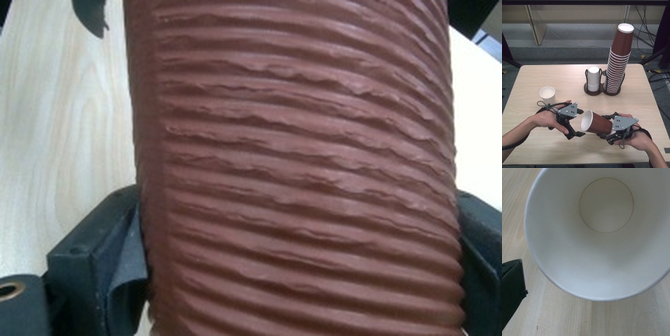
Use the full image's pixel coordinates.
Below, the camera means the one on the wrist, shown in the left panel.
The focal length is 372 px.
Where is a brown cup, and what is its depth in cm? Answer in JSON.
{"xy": [293, 187], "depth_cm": 5.6}
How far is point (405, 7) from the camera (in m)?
0.063
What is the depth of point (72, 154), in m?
0.220
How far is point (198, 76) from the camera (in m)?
0.060
